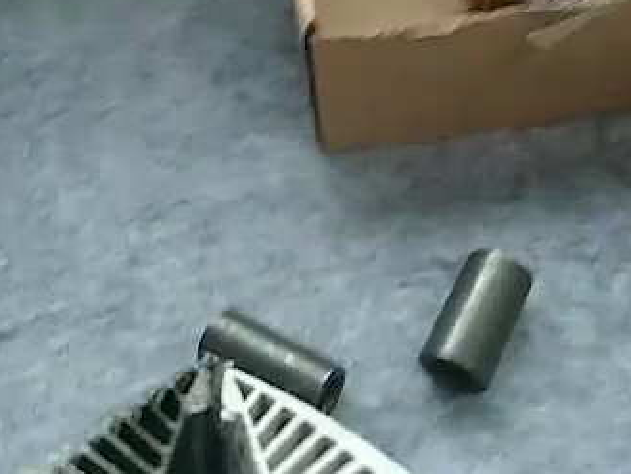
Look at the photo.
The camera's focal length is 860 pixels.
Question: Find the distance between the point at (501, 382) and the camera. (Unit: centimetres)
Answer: Estimated at 21.9cm.

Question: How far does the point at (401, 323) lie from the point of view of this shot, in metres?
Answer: The point at (401, 323) sits about 0.232m away.

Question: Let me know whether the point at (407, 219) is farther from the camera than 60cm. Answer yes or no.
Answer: no

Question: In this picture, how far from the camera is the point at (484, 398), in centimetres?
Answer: Close to 21.7cm.

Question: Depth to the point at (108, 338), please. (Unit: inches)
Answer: I'd say 9.4in.

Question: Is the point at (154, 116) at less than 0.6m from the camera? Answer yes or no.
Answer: yes

